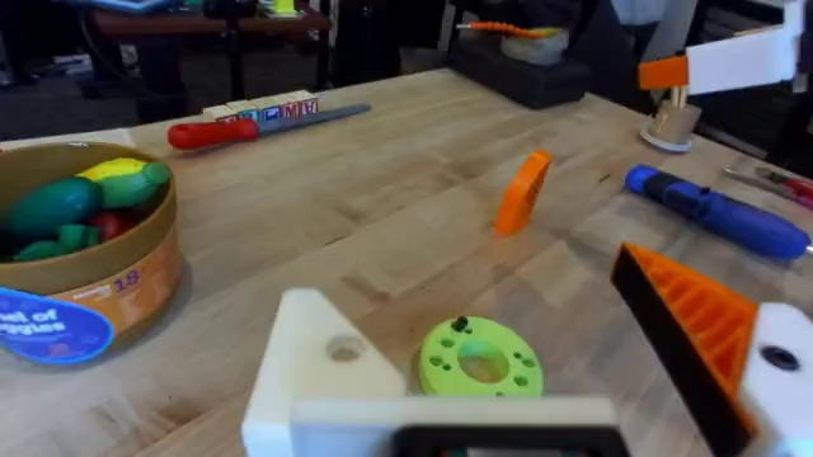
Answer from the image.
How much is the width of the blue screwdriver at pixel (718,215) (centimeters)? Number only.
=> 4.8
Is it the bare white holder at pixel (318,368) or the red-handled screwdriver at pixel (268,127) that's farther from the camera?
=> red-handled screwdriver
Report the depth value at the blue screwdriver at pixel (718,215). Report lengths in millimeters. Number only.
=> 552
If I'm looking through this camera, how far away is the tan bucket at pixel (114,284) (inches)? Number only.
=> 10.9
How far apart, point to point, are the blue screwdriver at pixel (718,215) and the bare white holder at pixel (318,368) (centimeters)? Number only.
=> 60.1
